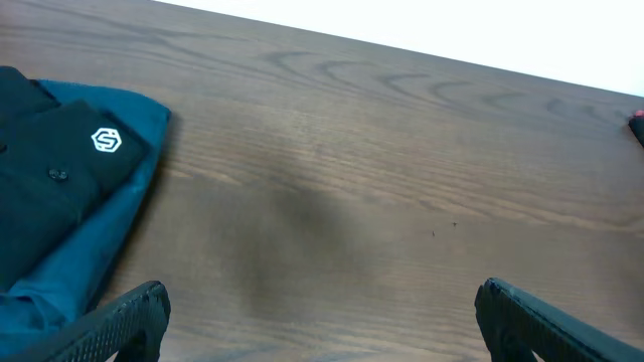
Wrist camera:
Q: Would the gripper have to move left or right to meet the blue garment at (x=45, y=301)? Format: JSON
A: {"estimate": "left"}
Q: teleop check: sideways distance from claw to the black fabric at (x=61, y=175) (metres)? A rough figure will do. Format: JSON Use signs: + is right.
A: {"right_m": -0.21}
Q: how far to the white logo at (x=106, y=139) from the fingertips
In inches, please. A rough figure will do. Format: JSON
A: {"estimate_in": 11}
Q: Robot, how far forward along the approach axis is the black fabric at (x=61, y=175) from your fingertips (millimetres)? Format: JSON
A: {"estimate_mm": 160}
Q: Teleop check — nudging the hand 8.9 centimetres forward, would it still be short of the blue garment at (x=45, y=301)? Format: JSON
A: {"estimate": true}
